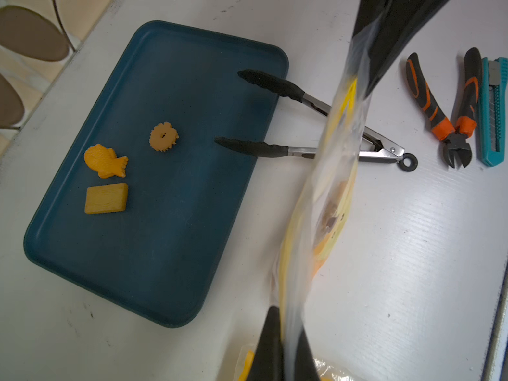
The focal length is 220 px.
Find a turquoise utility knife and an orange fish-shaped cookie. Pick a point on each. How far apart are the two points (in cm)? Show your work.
Turquoise utility knife: pixel (491, 126), depth ≈ 27.4 cm
Orange fish-shaped cookie: pixel (104, 163), depth ≈ 30.0 cm
Offset across the image ≈ 51.2 cm
Depth offset = 30.0 - 27.4 = 2.6 cm
Distance = √(offset across the image² + depth offset²) = √(51.2² + 2.6²) = 51.3 cm
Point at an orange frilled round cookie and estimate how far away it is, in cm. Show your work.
Position in the image: (164, 135)
Edges: (151, 146), (173, 128)
Apparent span = √((173 - 151)² + (146 - 128)²) = 28 px
True span ≈ 4.0 cm
Distance from the camera = focal length × true span / apparent span = 220 × 4.0 / 28 = 31.4 cm
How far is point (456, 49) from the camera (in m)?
0.311
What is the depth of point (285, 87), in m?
0.286
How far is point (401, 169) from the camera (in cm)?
27.9
